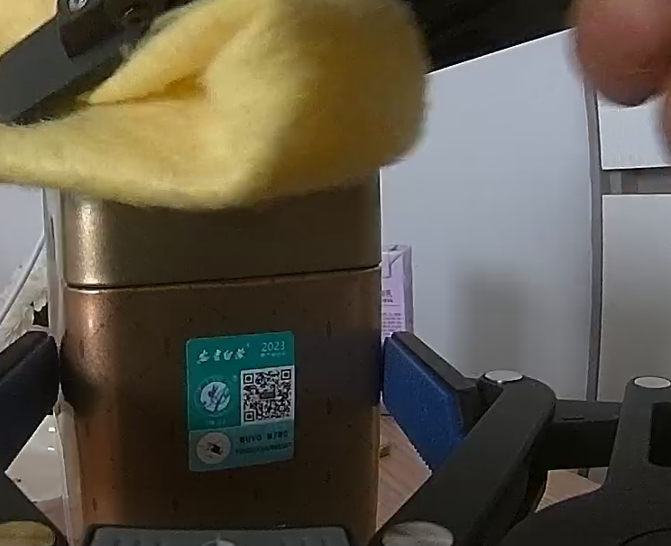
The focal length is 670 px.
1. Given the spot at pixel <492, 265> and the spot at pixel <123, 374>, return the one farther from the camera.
The spot at pixel <492, 265>
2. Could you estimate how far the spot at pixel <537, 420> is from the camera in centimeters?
9.4 centimetres
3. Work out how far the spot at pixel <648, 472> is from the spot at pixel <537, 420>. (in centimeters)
2.1 centimetres
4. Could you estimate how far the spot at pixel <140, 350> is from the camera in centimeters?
11.7 centimetres
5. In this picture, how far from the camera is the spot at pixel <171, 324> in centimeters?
11.8 centimetres
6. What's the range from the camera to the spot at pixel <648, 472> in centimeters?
7.5 centimetres
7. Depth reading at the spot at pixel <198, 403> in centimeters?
12.2 centimetres
